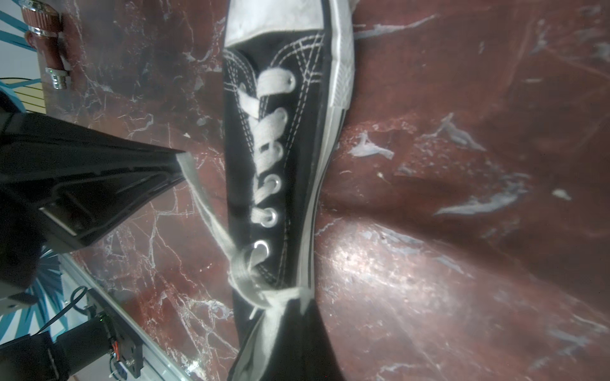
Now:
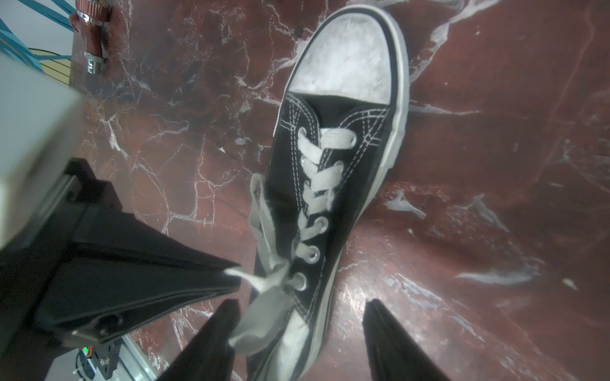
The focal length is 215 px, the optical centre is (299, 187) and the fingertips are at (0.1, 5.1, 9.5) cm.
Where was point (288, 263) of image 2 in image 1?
[248, 234]
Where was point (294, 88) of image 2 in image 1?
[226, 42]
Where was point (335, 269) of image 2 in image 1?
[309, 231]
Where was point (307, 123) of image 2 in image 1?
[244, 77]
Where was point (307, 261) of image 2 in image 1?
[264, 225]
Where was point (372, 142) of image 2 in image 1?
[312, 79]
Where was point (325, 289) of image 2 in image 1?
[299, 254]
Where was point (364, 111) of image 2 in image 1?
[294, 42]
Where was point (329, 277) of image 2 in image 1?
[301, 240]
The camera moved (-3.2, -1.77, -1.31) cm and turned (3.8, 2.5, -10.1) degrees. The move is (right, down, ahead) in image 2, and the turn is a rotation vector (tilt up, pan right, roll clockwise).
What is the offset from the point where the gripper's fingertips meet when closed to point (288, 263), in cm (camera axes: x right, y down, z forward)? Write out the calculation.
Match in image 1: (248, 234)
Lens distortion: small
Corrected for the turn = (248, 234) rotated by (-3.8, -2.5, 10.1) degrees = (228, 239)
Disparity in x = 228 - 288 = -60 px
Pixels from centre = 228 - 299 = -71 px
Depth = (focal length * move right - pixels from centre * move ahead) / disparity = (215 * (-3.2) - (-71) * (-1.31)) / (-60) = (-688 - 93.01) / (-60) = -781.01 / (-60) = 13.0 cm
Right of the camera ~ -0.6 cm
Down from the camera ~ 4.3 cm
Offset = (right, down, depth) - fingertips = (-0.6, 4.3, 13.0) - (0.1, 5.1, 9.5) = (-0.7, -0.8, 3.5) cm
Would the fingertips close on that exact spot? no
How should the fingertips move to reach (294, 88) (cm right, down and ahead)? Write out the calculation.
Match in image 1: (226, 42)
Lens distortion: small
Corrected for the turn = (226, 42) rotated by (-3.8, -2.5, 10.1) degrees = (244, 49)
Disparity in x = 244 - 294 = -50 px
Pixels from centre = 244 - 299 = -55 px
Depth = (focal length * move right - pixels from centre * move ahead) / disparity = (215 * (-3.2) - (-55) * (-1.31)) / (-50) = (-688 - 72.05) / (-50) = -760.05 / (-50) = 15.2 cm
Right of the camera ~ -0.4 cm
Down from the camera ~ -6.5 cm
Offset = (right, down, depth) - fingertips = (-0.4, -6.5, 15.2) - (0.1, 5.1, 9.5) = (-0.5, -11.6, 5.7) cm
Would the fingertips close on that exact spot? no
